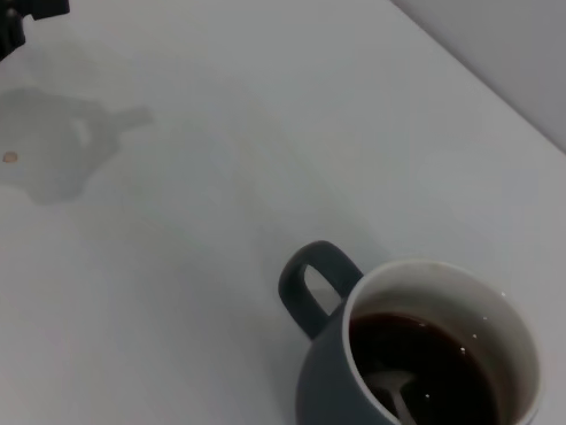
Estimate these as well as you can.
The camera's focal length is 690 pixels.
Q: Between pixel (116,93) and pixel (303,5), which is at greater depth?
A: pixel (303,5)
Q: Okay, pixel (380,6) versus pixel (293,168): which one's closer to the camera?
A: pixel (293,168)
Q: How far do you reckon pixel (116,93) is from pixel (102,316)? Use metres. A rough figure will do.
A: about 0.15 m
Q: As seen in the photo, which lies farther from the camera: pixel (561,13) or pixel (253,372)?
A: pixel (561,13)
Q: What distance is there between pixel (380,6) and pixel (561,13)? Use metres. A rough figure will do.
A: about 0.15 m
Q: Is it more than 0.2 m from the camera to pixel (102,316)?
A: yes
Q: Determine the distance from pixel (293,168) to pixel (253,372). Use metres. A rough figure will do.
A: about 0.13 m
